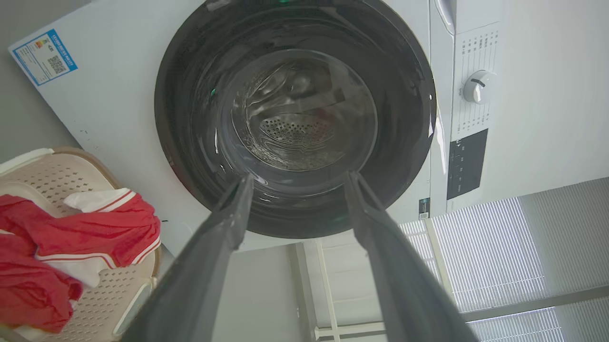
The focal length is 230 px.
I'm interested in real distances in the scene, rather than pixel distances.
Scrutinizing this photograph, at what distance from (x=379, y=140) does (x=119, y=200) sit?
0.498m

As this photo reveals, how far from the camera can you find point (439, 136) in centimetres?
46.0

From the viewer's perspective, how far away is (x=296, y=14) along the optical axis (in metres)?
0.335

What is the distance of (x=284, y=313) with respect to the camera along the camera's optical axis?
4.711ft

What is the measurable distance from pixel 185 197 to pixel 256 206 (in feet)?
0.592

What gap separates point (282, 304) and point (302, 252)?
0.547 metres

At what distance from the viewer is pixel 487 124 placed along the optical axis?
1.520 ft

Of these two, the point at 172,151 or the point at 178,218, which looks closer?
the point at 172,151

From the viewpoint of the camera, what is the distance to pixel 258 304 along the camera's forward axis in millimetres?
1149

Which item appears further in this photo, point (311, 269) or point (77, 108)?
point (311, 269)

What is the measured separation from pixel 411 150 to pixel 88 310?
66.0cm

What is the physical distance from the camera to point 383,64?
36.5cm

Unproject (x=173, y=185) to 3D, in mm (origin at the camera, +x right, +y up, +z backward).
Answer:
(-294, -49, -536)

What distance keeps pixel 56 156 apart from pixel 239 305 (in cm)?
89.5

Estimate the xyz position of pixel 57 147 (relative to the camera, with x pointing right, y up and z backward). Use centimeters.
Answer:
(-37.2, 2.5, -34.1)

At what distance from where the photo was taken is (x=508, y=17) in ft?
1.204

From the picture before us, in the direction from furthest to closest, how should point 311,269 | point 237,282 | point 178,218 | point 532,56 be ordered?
point 311,269
point 237,282
point 178,218
point 532,56

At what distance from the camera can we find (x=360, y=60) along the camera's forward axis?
37.4 centimetres

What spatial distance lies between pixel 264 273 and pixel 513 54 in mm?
1348

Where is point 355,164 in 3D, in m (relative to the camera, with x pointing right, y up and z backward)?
(0.114, 0.001, -0.497)

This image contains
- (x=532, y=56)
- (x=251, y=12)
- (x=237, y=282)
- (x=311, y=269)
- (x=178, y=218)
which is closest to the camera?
(x=251, y=12)

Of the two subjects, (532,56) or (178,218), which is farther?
(178,218)

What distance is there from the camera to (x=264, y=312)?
1189 mm
